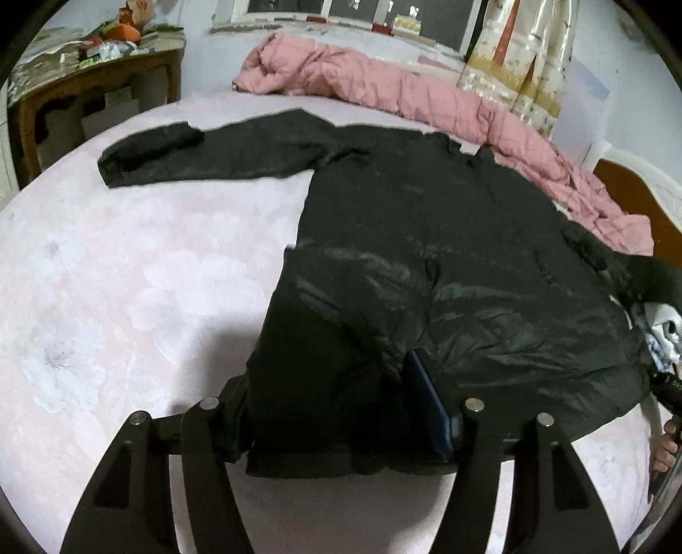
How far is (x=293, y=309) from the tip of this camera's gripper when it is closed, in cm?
3.3

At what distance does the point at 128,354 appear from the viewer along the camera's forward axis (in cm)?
10.4

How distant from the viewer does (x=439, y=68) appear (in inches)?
32.04

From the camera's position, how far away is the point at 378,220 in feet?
0.695

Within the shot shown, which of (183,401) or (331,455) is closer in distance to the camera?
(331,455)

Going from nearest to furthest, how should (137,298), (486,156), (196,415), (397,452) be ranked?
(196,415) < (397,452) < (137,298) < (486,156)

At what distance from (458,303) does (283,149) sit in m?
0.254

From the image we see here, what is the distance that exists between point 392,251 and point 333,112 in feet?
1.841

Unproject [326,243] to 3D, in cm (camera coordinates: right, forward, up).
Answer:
(-0.8, 17.8, 2.8)

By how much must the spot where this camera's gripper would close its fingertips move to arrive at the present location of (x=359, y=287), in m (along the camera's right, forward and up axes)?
(0.012, 0.018, 0.033)

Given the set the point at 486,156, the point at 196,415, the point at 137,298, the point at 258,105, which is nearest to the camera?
the point at 196,415

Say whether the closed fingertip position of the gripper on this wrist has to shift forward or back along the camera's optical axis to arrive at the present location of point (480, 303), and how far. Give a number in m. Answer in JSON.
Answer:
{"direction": "forward", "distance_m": 0.038}

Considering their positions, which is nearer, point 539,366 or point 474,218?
point 539,366

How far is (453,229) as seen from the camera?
0.769ft

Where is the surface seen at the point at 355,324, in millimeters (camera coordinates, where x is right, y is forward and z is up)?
(8, 129, -20)

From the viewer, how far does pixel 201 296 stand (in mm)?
141

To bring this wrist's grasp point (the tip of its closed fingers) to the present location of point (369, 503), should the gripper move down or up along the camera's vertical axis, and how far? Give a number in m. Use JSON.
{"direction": "down", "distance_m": 0.063}

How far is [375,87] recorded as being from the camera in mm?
687

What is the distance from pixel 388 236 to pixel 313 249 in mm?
65

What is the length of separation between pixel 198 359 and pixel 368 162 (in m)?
0.299

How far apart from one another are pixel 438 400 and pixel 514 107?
1.321m

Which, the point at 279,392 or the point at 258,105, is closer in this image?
the point at 279,392

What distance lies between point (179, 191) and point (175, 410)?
0.668 feet

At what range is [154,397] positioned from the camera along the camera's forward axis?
9.5 cm

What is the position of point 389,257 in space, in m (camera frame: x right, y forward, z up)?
(0.035, 0.181, 0.019)

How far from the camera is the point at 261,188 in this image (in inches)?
9.40

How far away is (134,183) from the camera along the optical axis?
201 mm
